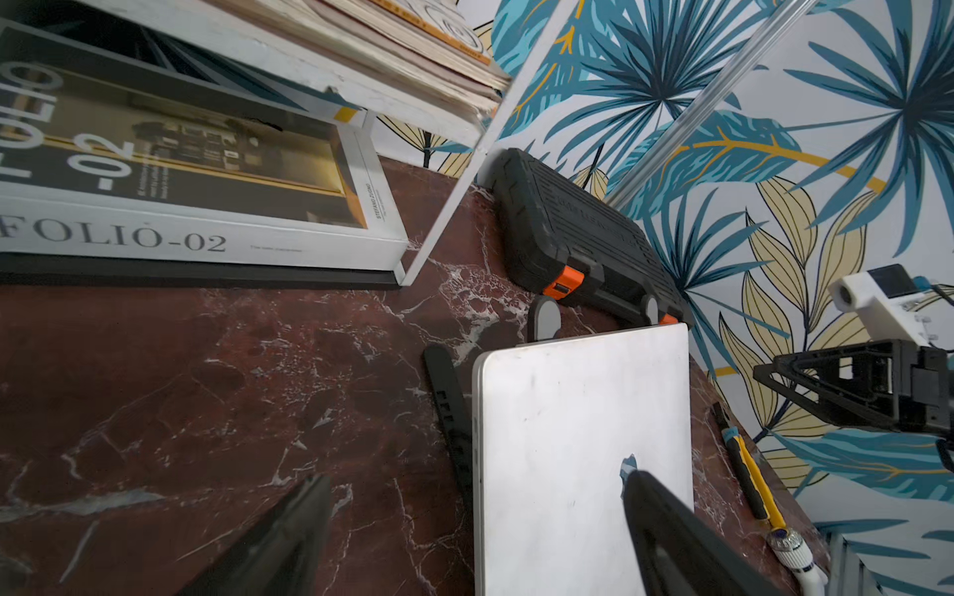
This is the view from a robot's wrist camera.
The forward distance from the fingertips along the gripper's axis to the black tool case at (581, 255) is 378 mm.
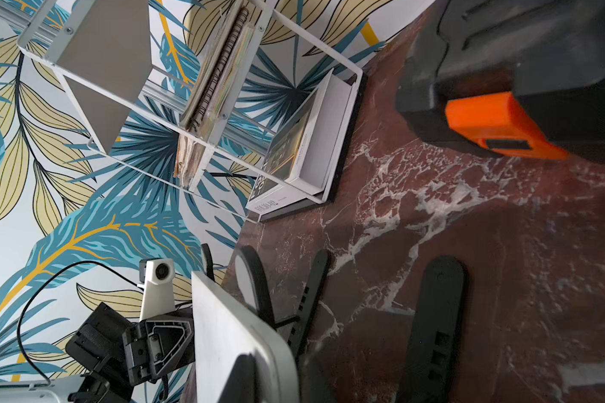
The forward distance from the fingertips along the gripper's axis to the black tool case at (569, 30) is 53 mm.
